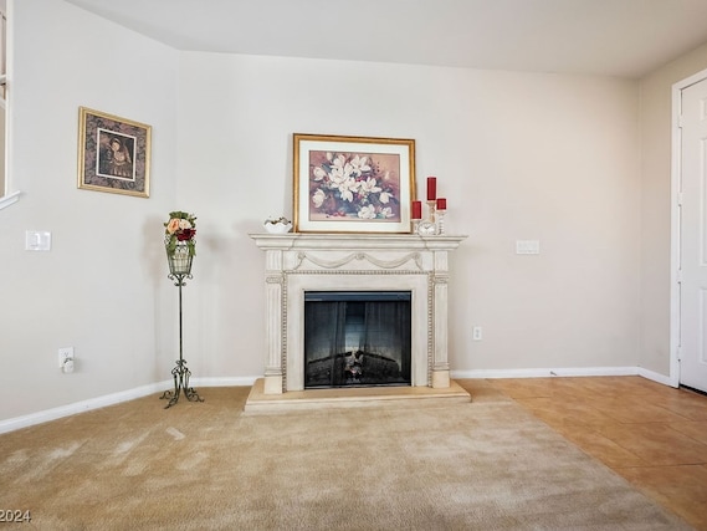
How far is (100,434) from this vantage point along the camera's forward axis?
222 cm

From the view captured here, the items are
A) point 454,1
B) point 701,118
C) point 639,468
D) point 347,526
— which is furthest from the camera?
point 701,118

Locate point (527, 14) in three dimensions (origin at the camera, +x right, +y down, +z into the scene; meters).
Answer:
(1.18, -1.70, 2.54)

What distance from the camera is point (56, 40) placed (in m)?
2.47

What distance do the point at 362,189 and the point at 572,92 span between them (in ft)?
7.04

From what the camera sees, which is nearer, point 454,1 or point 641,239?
point 454,1

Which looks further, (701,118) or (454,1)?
(701,118)

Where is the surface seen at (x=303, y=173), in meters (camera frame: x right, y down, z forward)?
(-0.40, -0.75, 3.09)

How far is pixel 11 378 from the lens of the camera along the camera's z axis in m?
2.28

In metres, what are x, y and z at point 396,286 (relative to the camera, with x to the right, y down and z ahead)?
(0.34, 0.16, 2.89)

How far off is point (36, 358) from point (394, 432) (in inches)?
89.3

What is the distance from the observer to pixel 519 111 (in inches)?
132

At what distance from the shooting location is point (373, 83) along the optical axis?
3.22 meters

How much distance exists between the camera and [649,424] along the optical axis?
7.73ft

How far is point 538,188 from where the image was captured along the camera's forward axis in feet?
11.1

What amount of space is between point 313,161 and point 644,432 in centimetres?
291

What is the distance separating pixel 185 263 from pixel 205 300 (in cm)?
48

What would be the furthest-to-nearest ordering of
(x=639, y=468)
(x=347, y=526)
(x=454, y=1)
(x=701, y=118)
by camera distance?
(x=701, y=118), (x=454, y=1), (x=639, y=468), (x=347, y=526)

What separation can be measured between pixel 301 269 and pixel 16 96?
2.03 m

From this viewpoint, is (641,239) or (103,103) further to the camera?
(641,239)

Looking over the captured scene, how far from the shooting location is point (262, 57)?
3128mm

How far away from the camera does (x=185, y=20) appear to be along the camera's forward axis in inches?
105

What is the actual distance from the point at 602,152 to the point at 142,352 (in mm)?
4266
